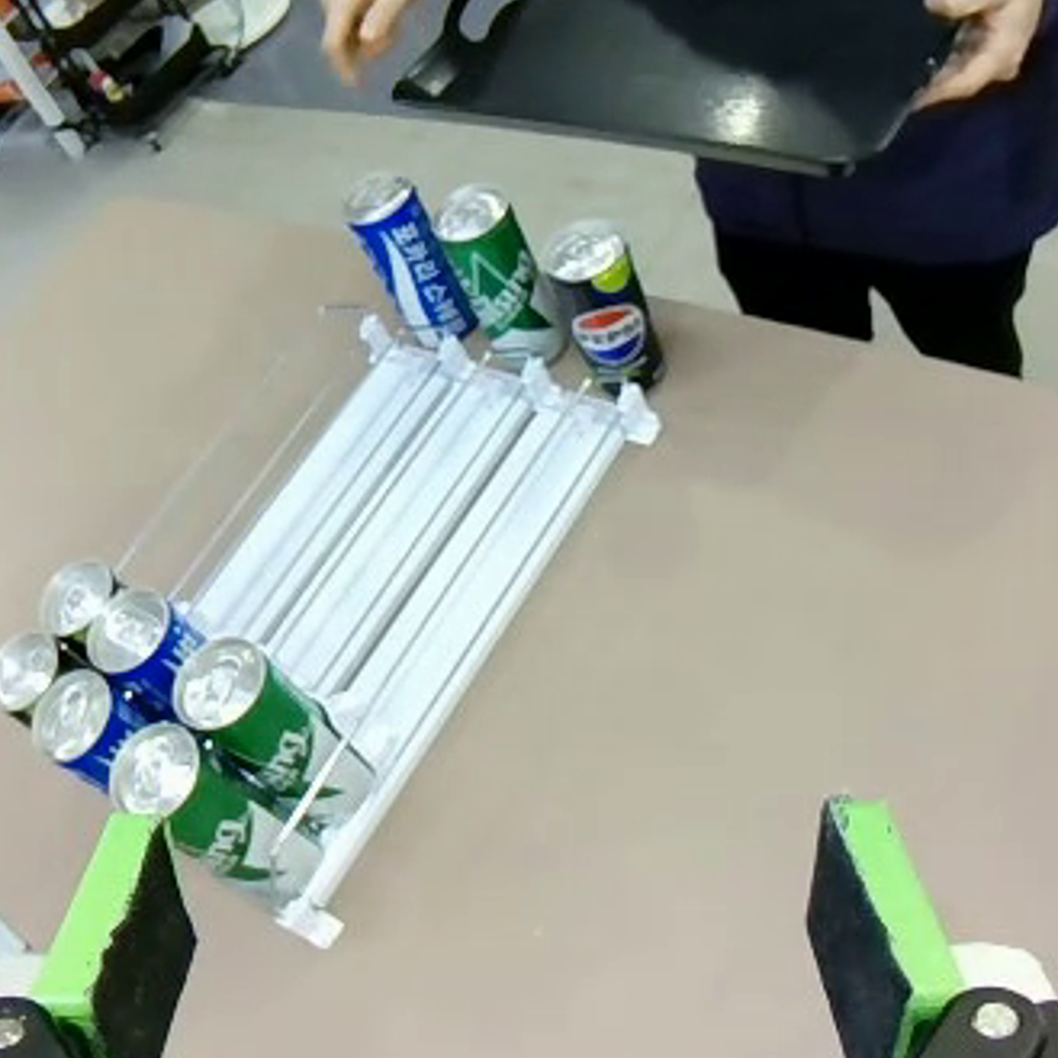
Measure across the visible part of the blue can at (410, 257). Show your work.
Physical size ≈ 12.8 cm
Edge pixels: (367, 182), (455, 336)
Size in pixels = √((455 - 367)² + (336 - 182)²) = 177 px
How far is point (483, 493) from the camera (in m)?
0.75
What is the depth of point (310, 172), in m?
2.60
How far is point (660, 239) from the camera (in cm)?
211.5
